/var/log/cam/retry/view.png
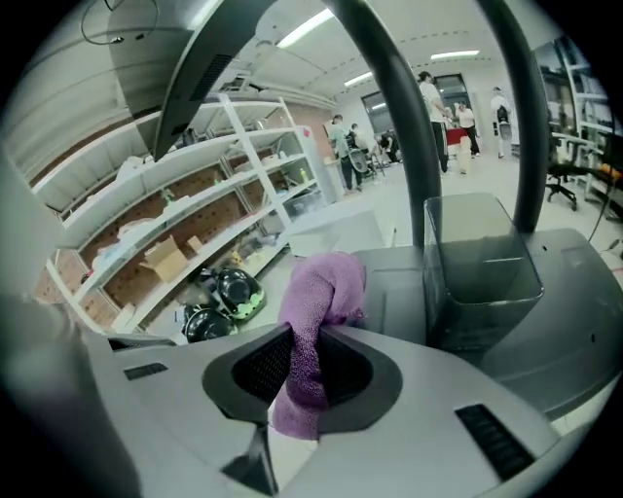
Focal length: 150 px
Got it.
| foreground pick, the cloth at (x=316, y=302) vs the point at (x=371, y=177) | the cloth at (x=316, y=302) |
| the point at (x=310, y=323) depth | 9.5cm |
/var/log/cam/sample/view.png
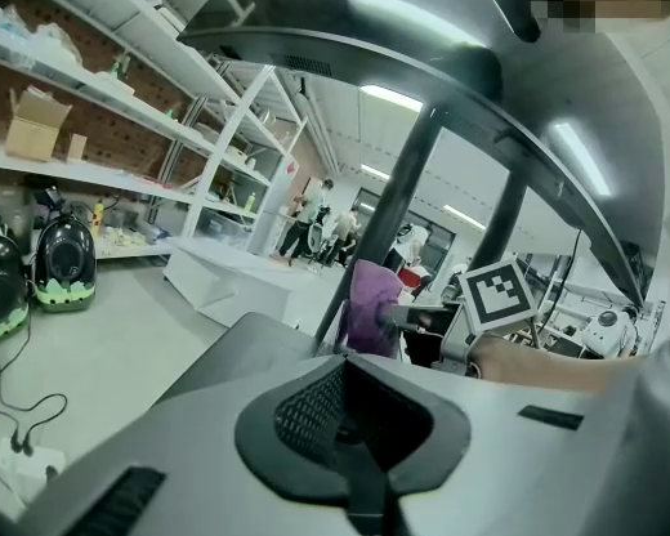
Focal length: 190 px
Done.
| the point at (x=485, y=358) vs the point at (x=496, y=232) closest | the point at (x=485, y=358) |
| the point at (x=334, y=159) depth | 464.8cm |
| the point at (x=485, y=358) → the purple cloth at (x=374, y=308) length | 15.5cm |
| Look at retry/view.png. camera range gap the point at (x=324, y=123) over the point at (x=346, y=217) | 270.3cm |
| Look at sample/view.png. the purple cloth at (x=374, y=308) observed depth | 27.4cm |
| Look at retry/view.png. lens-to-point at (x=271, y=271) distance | 161.9cm |
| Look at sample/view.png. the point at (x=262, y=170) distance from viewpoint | 224.0cm |
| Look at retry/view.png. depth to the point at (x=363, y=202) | 106.3cm |
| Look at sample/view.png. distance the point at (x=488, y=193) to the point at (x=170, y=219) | 510.2cm |
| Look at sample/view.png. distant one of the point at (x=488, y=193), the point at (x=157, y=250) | the point at (x=488, y=193) |
